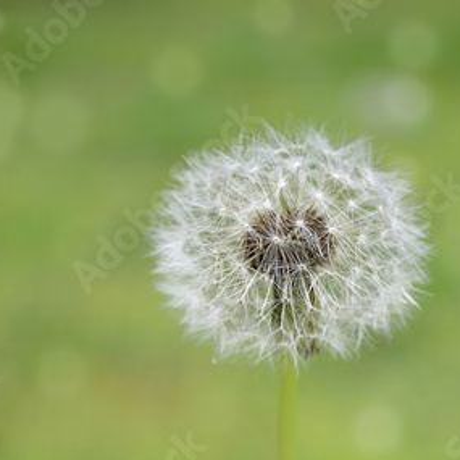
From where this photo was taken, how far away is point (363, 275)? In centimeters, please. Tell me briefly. Point (363, 275) has a depth from the camera of 26.7 centimetres.
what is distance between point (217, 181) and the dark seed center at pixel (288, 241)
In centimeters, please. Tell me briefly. The estimated distance from the dark seed center at pixel (288, 241) to point (217, 181) is 3.3 centimetres.
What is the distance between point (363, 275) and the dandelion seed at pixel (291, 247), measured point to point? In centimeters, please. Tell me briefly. From point (363, 275) to the dandelion seed at pixel (291, 247) it is 2.3 centimetres.
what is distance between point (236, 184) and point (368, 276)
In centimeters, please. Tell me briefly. From point (236, 184) to point (368, 276) it is 2.8 centimetres.
